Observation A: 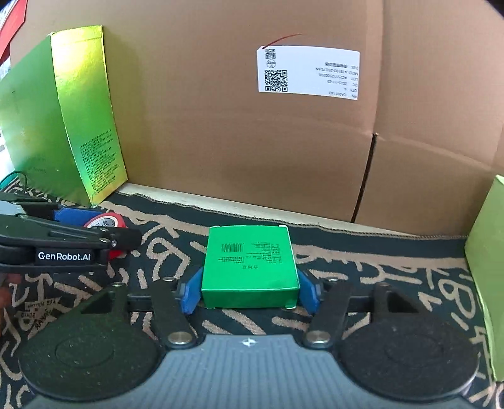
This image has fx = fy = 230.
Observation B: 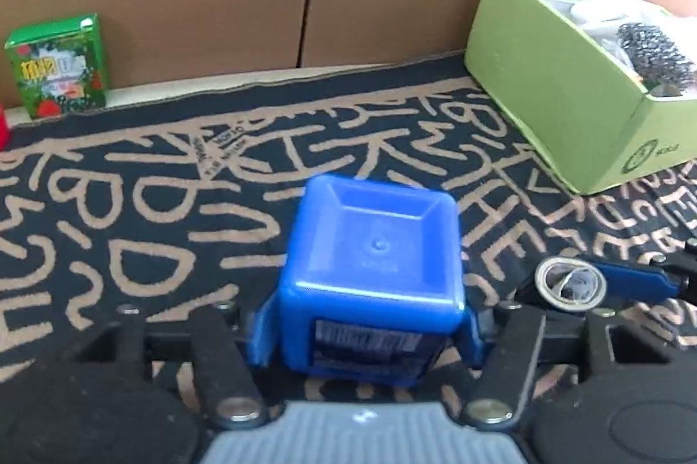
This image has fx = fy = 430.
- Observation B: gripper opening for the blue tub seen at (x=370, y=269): 5.0 cm
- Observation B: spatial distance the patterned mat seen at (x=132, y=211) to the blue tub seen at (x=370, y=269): 13.0 cm
